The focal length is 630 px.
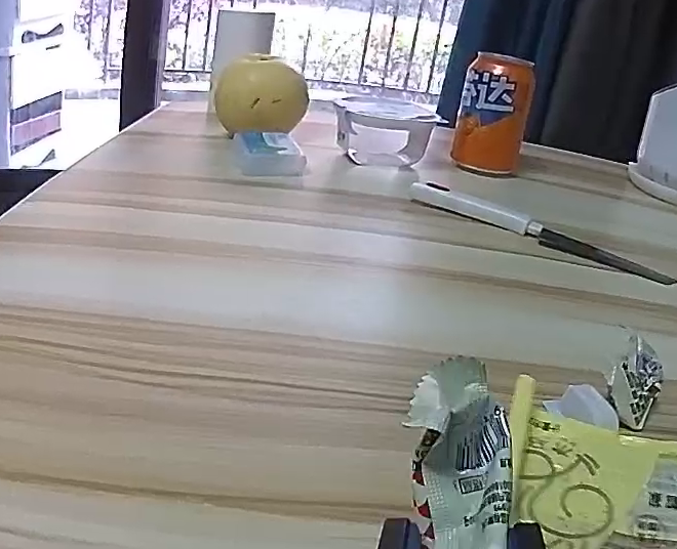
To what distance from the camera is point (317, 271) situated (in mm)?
344

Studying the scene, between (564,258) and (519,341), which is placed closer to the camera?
(519,341)

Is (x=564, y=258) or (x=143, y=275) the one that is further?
(x=564, y=258)

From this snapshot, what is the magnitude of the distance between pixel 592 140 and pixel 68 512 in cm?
127.9

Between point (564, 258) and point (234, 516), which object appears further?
point (564, 258)

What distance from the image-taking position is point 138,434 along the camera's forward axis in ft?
0.701

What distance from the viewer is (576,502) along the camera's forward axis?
19.0 centimetres

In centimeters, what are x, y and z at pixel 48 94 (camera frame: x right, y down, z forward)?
(-103.9, -66.3, 202.4)

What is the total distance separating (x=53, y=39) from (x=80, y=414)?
2.153 metres

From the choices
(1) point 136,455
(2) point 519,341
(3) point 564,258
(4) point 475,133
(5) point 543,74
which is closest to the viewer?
(1) point 136,455

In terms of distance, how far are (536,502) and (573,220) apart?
1.135 ft

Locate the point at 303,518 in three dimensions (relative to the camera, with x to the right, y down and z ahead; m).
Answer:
(-0.013, 0.075, 0.186)

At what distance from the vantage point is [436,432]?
0.118 metres

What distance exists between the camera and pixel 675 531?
0.176m

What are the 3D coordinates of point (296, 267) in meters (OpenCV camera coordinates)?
(-0.023, -0.004, 0.347)

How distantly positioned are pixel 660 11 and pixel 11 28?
5.854 ft

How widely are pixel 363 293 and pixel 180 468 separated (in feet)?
0.507

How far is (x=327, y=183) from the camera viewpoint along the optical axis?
0.488m

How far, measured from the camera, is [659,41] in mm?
1224

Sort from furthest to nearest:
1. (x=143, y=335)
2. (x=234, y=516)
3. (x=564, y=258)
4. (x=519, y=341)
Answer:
(x=564, y=258)
(x=519, y=341)
(x=143, y=335)
(x=234, y=516)

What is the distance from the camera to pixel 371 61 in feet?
8.352

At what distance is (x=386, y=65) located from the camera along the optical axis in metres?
2.543

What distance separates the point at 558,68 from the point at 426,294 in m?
1.030
